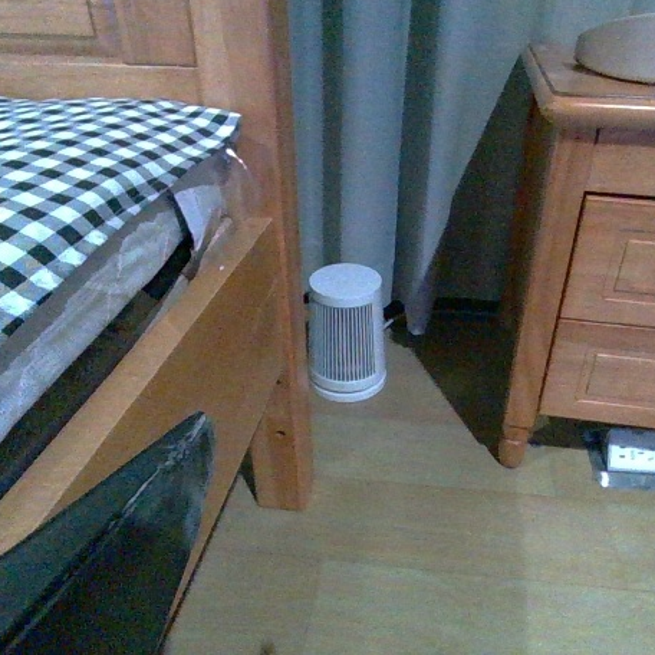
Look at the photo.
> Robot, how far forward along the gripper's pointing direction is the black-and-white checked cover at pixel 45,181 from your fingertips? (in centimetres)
20.2 centimetres
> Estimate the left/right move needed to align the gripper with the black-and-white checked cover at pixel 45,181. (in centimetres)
left by 18.0 centimetres
